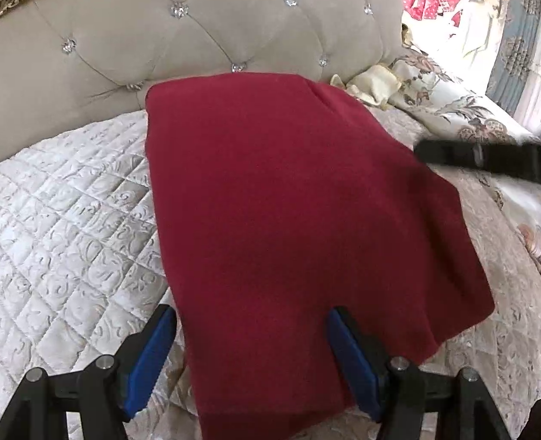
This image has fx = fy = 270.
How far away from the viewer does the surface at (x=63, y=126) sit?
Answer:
28.5 cm
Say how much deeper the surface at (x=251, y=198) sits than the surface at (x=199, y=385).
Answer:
4.6 cm
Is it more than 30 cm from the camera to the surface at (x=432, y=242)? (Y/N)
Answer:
N
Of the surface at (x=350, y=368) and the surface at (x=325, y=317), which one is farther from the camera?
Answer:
the surface at (x=325, y=317)
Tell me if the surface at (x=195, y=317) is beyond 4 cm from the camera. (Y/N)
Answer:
Y
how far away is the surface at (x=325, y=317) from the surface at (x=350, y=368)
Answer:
3.5 cm
